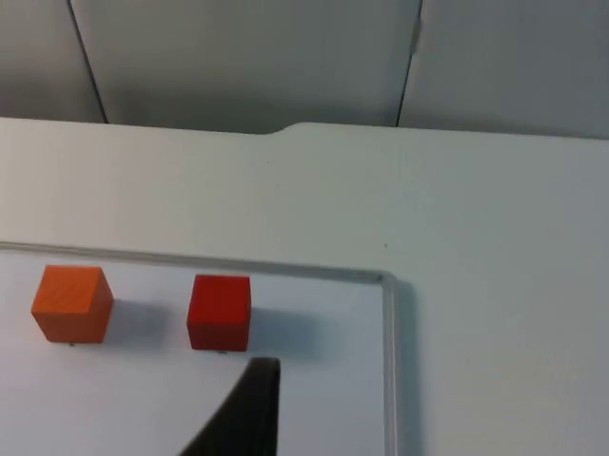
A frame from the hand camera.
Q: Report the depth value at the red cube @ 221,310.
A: 0.497 metres
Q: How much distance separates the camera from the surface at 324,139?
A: 0.726 metres
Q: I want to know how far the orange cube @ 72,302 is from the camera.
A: 0.496 metres
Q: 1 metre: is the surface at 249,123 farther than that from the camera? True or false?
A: false
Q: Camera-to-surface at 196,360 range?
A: 0.527 metres
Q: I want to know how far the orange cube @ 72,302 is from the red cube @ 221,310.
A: 0.125 metres
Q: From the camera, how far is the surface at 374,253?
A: 0.614 metres
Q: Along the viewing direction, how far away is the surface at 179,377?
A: 0.516 metres
